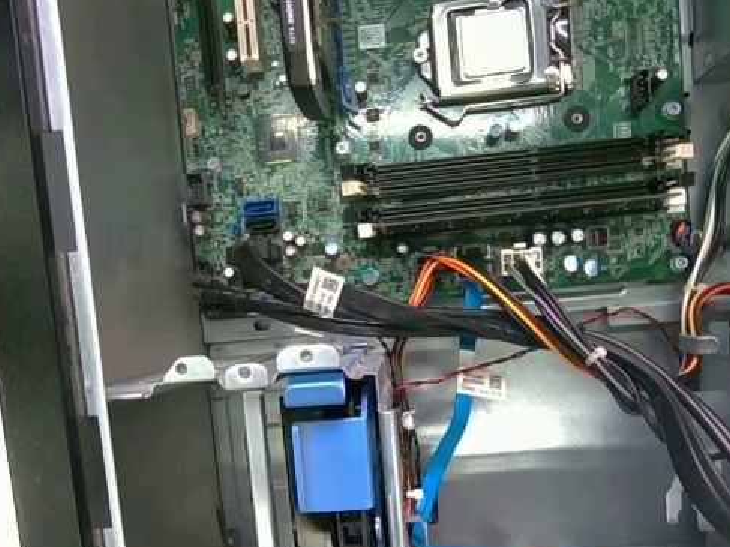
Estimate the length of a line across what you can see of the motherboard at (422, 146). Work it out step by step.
Physical span ≈ 24.3 cm
Edge pixels: (185, 146), (688, 146)
Span in pixels = 688 − 185 = 503 px
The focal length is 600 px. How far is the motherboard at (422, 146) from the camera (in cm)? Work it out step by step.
Distance from the camera = focal length × physical span ÷ span in pixels = 600 × 24.3 ÷ 503 = 29.0 cm
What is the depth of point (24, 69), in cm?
15.4
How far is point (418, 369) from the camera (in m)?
0.317
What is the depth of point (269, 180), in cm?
30.6
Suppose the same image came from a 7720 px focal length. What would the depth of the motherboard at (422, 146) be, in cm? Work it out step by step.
Distance from the camera = focal length × physical span ÷ span in pixels = 7720 × 24.3 ÷ 503 = 373.0 cm
